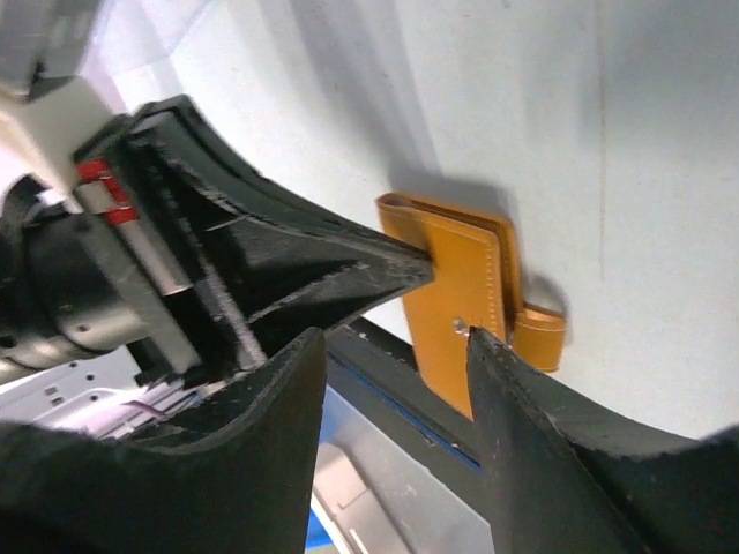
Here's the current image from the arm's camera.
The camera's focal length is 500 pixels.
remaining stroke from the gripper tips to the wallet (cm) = 4
